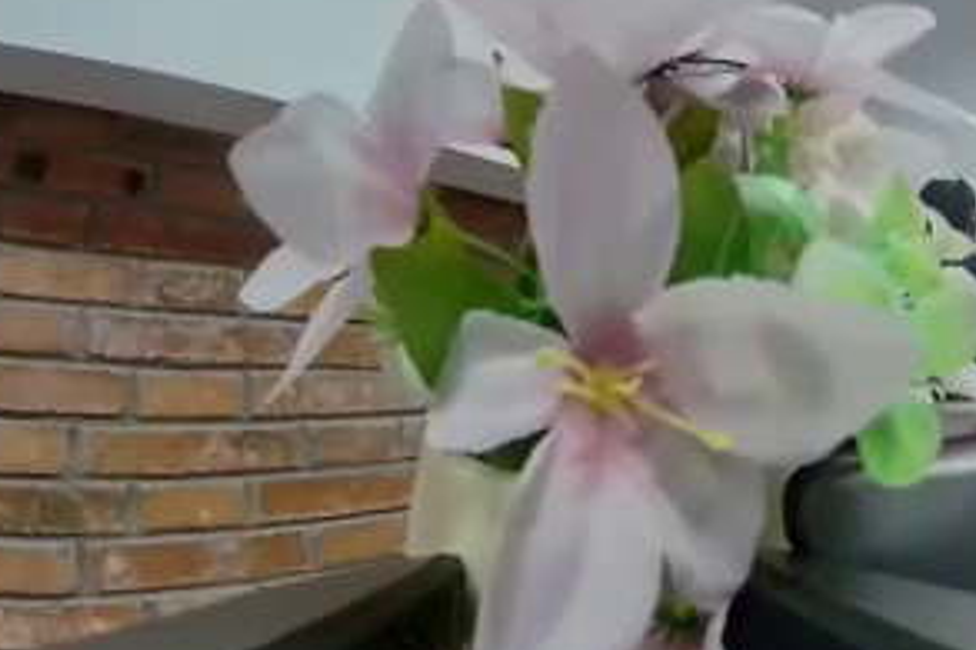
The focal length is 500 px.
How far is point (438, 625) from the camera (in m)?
0.08
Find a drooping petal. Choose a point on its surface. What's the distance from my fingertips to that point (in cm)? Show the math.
Where the fingertips would meet: at (593, 544), depth ≈ 11.0 cm
Drooping petal: at (494, 398), depth ≈ 8.6 cm
Forward = object depth − fingertip depth = 8.6 − 11.0 = -2.4 cm
Right of the fingertips ≈ -1.9 cm
Down from the fingertips ≈ -3.9 cm
Total distance = √(forward² + right² + down²) = √((-2.4)² + (-1.9)² + (-3.9)²) = 5.0 cm
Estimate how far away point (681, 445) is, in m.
0.08
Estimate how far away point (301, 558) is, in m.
0.48
